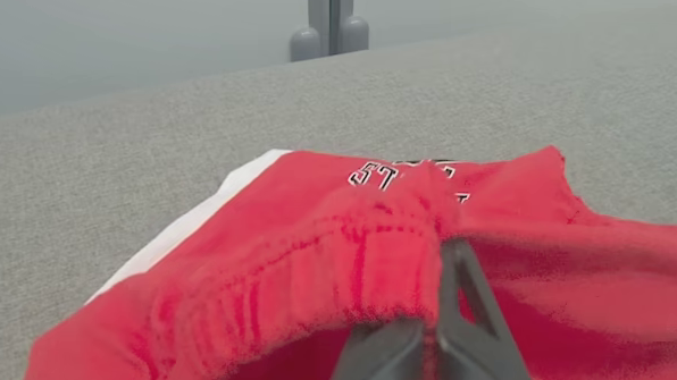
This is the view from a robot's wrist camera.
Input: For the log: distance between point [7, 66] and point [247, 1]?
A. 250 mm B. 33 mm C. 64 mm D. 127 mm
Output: A
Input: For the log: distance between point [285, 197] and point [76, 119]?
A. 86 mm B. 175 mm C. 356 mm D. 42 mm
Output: B
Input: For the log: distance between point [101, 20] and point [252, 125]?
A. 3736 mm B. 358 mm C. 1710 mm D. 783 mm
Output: B
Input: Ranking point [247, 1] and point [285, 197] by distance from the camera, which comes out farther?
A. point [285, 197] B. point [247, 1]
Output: B
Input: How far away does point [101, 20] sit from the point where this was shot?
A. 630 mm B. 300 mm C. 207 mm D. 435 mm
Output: A
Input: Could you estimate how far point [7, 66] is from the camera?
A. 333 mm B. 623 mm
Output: B
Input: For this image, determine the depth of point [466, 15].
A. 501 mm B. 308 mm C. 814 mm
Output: C
